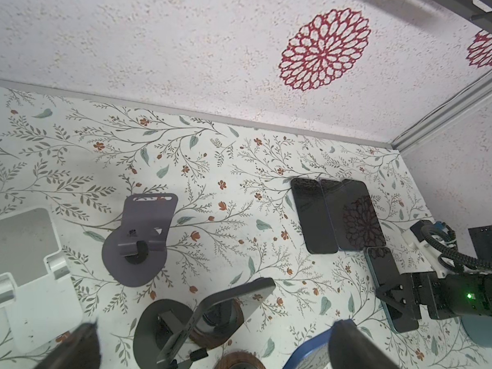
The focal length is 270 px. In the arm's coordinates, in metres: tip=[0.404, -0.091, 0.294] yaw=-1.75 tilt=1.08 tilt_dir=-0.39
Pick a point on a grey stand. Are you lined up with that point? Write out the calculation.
Grey stand: at (134, 245)
Spot straight below the gripper: (132, 359)
Error right in the image ≈ -0.022 m
Error up in the image ≈ 0.106 m
Image right, in the arm's axes = (cos(yaw), sin(yaw)) = (cos(-1.75), sin(-1.75)) = (-0.178, -0.984)
Image up, in the arm's axes = (-sin(yaw), cos(yaw)) = (0.984, -0.178)
Move = error right · image right + error up · image up = -0.022 · (-0.178, -0.984) + 0.106 · (0.984, -0.178) = (0.108, 0.003) m
New position = tip + move = (0.404, -0.091) + (0.108, 0.003) = (0.512, -0.088) m
Length of the move = √(0.108² + 0.003²) = 0.108 m
Lined up (within 0.02 m)? 0.108 ≥ 0.02, so no
